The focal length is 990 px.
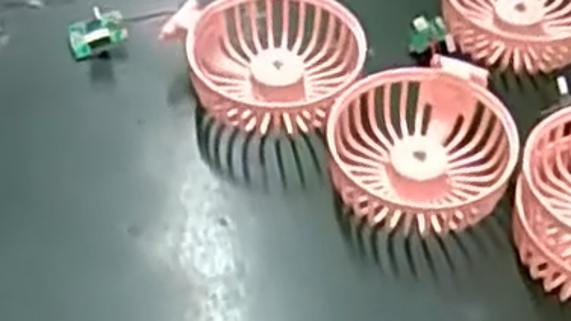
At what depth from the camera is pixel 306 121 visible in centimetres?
49.8

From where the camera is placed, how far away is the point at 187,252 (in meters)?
0.456

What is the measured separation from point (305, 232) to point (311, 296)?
0.136ft

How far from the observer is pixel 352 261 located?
1.494ft

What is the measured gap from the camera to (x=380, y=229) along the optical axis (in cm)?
46.4

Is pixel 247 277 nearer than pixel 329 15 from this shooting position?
Yes

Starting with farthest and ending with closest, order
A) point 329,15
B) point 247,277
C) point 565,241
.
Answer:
point 329,15 > point 247,277 > point 565,241

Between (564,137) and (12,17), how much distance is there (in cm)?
30.9

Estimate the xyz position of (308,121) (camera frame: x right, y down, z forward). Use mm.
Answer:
(12, -19, 498)

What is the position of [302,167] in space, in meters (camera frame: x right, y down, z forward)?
(0.009, 0.003, 0.498)

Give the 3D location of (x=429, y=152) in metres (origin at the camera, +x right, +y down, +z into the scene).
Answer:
(0.070, -0.004, 0.474)

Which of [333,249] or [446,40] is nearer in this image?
[333,249]

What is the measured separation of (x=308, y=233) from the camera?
0.468 m

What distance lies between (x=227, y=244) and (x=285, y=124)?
0.248ft

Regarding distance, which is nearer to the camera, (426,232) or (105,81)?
(426,232)

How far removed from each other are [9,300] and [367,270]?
161mm

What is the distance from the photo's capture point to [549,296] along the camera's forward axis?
0.437 metres

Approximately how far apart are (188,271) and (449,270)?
0.392ft

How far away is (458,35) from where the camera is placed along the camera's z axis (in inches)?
20.93

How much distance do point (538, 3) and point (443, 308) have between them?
0.207m

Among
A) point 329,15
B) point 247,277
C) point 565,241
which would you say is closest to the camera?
point 565,241

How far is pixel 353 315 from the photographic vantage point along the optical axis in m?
0.431

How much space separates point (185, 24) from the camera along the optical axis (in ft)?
1.673
